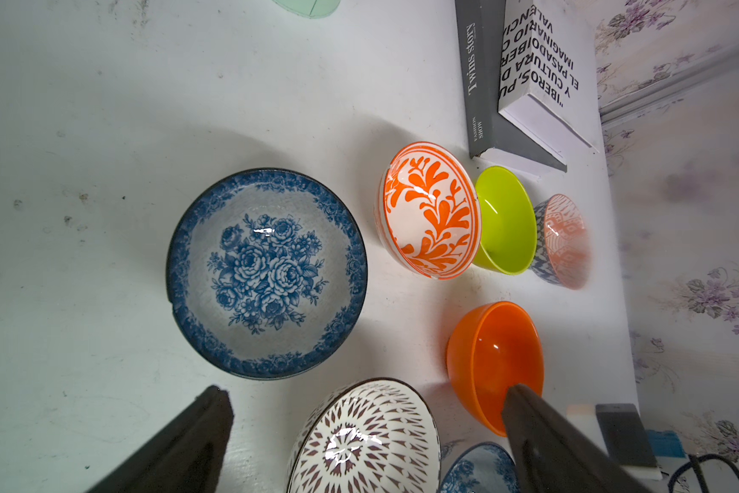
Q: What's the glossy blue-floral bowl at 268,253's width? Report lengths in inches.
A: approximately 4.6 in
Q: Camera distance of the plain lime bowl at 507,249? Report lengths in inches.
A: approximately 13.6 in
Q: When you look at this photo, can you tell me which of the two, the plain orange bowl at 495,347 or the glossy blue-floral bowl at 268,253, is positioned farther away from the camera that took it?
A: the plain orange bowl
